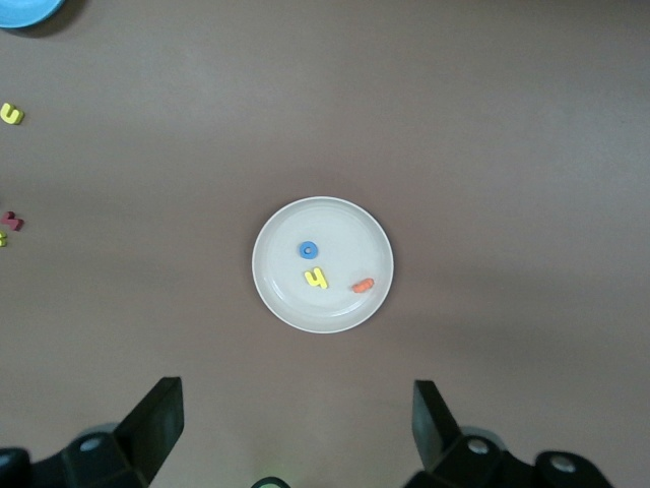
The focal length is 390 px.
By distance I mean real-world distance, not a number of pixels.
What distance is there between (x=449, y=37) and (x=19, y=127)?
61.4 cm

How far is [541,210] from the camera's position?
53.7 centimetres

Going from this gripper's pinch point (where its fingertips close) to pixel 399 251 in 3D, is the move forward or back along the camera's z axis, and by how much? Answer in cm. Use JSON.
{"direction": "forward", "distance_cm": 39.9}

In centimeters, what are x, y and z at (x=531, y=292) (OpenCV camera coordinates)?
(29.3, 6.7, 56.1)

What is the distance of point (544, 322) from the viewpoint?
1.865ft

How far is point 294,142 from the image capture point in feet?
1.778

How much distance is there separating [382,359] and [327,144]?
32.8 centimetres

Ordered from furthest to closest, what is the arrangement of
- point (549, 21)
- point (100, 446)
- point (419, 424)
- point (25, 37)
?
point (25, 37) > point (549, 21) > point (419, 424) > point (100, 446)

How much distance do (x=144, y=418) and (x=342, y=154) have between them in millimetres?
464

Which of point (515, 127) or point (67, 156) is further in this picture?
point (67, 156)

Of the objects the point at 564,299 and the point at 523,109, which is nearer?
the point at 523,109

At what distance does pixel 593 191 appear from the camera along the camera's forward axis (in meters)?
0.526

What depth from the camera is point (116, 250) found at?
23.44 inches

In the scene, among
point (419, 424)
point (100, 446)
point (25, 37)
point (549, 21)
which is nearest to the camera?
point (100, 446)

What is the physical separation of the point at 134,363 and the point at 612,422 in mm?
752

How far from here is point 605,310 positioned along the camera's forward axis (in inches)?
21.98

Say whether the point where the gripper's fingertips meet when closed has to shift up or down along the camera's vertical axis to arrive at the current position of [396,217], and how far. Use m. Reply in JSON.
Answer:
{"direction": "up", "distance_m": 0.100}

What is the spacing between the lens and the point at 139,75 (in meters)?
0.538

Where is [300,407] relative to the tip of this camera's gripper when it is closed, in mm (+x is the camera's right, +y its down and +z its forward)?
(-33, 199, 464)

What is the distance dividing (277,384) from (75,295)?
35.0 cm

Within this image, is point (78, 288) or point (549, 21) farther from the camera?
point (78, 288)

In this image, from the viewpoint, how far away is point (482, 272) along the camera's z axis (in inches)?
22.07

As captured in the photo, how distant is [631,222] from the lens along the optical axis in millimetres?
531

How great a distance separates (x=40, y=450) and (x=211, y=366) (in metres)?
0.364

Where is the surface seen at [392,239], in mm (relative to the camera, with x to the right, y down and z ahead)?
(92, -9, 560)

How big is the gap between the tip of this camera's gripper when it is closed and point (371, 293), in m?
0.412

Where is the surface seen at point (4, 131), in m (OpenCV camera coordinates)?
(-0.471, -0.166, 0.568)
